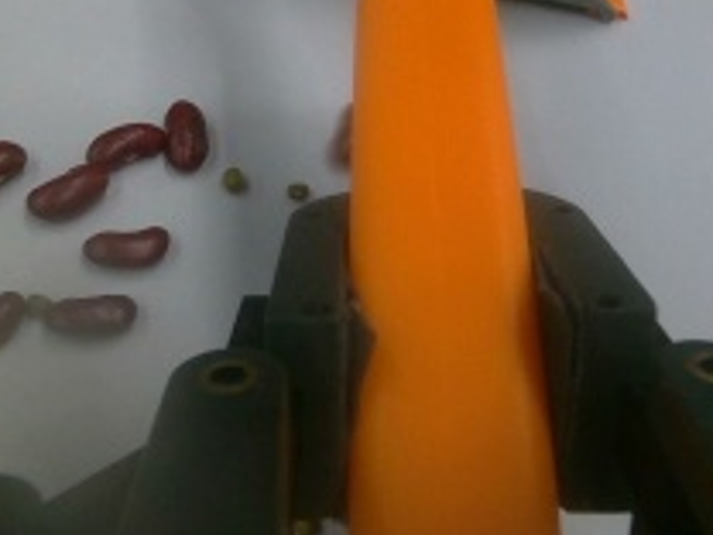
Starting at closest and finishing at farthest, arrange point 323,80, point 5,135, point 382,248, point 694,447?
point 694,447 < point 382,248 < point 5,135 < point 323,80

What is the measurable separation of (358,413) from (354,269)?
17mm

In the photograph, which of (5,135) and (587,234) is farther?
(5,135)

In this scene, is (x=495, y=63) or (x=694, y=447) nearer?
(x=694, y=447)

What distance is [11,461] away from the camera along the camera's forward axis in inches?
5.00

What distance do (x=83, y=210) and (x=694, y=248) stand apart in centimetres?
14.2

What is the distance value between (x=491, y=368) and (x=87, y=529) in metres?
0.041

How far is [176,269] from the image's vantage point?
0.489ft

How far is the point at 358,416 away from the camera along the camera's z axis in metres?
0.080

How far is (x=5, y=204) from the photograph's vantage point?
147 millimetres

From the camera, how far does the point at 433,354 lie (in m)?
0.079

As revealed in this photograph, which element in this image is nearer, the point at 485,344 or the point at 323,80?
the point at 485,344

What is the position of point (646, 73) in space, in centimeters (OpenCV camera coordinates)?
(8.3, -5.5, 20.8)

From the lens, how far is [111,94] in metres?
0.164

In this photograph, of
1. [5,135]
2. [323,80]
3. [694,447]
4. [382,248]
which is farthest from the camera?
[323,80]

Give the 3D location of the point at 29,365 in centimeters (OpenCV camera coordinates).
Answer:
(-5.8, 1.7, 13.4)

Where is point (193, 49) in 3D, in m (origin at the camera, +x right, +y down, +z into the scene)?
(-0.039, -0.052, 0.175)

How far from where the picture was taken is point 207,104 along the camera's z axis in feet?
0.554

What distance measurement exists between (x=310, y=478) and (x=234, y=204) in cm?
9.0

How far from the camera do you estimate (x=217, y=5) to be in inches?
7.21

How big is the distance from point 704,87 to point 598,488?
0.558 ft

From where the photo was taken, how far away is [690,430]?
0.062 metres
